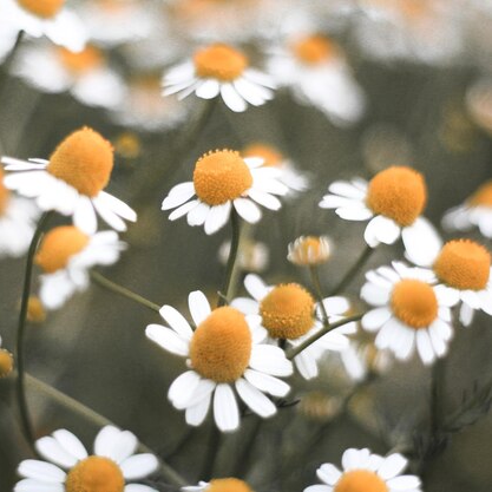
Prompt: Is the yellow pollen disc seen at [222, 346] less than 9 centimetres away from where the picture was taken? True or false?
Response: false

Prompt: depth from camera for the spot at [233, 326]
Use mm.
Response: The depth is 174 millimetres.

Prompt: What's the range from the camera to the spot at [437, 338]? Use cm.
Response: Estimated at 18.8 centimetres.

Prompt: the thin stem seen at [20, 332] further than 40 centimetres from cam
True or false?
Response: false

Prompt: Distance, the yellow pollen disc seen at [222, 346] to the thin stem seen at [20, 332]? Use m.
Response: Estimated: 0.027 metres.

